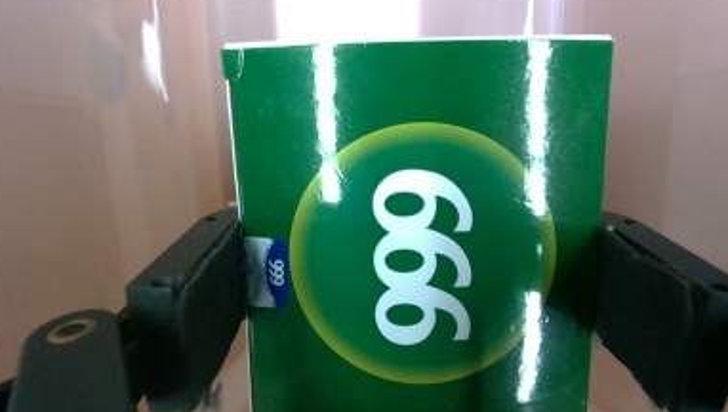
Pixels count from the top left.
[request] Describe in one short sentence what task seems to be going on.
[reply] A gripper seems to be grasping a green box to pick it up or move it.
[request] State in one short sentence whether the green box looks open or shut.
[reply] The green box looks shut.
[request] What's the spatial distance between the point at (x=370, y=388) and the carton at (x=420, y=351) in mm?
[reply] roughly 13 mm
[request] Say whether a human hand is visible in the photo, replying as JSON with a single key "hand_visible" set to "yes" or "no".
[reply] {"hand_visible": "no"}
